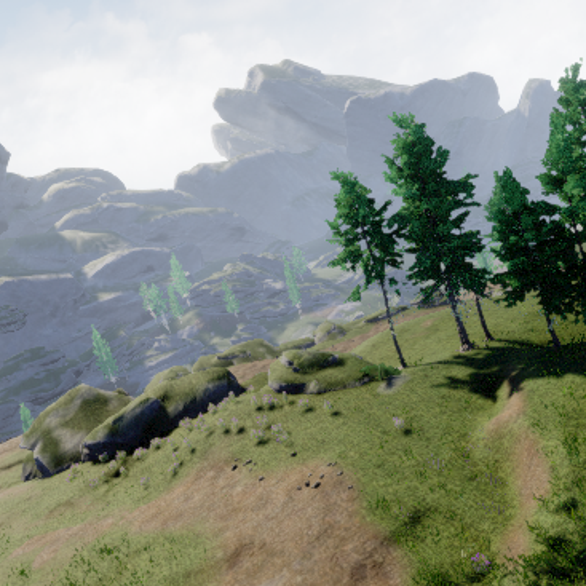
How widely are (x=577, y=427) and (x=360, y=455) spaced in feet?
29.0

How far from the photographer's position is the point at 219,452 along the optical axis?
29296mm

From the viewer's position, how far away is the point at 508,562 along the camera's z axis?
51.3 ft

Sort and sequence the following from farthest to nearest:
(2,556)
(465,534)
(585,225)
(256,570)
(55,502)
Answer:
(55,502)
(2,556)
(585,225)
(256,570)
(465,534)

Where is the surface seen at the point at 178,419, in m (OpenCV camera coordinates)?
(-7.97, 8.40, 36.35)

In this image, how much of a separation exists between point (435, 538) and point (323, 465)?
21.2 feet

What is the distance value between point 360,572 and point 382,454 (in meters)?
6.06

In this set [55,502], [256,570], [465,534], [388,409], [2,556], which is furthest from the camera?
[55,502]

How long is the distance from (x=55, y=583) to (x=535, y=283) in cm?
2565

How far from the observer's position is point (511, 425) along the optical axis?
20823 mm

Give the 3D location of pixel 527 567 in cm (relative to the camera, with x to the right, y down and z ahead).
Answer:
(633, 730, 1532)

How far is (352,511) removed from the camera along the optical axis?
20.7m

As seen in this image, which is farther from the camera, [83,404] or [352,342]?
[352,342]

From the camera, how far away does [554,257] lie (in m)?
23.3

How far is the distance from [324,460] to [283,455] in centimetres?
273

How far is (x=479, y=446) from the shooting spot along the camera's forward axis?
71.1 feet

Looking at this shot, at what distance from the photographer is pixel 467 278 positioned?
2678 centimetres

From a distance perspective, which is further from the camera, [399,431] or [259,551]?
[399,431]

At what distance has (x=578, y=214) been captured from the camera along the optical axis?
22.5 meters

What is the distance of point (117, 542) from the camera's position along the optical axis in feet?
85.1

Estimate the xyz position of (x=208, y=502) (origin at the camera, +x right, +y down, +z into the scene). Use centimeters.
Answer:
(-407, 968, 2569)

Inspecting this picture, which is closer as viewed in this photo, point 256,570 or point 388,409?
point 256,570

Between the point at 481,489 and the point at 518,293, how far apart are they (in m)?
9.18
